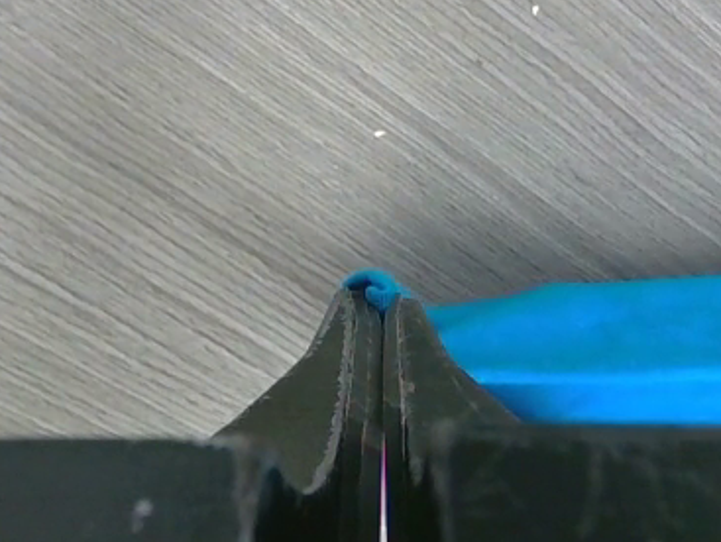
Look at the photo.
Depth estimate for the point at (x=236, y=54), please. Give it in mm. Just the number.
242
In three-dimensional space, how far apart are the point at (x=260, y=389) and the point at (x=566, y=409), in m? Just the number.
0.105
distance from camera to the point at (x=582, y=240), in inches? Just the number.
10.9
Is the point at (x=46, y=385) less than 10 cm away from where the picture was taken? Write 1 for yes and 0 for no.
0
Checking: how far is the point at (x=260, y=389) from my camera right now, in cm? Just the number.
25.5
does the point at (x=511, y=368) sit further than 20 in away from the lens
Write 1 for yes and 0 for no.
0
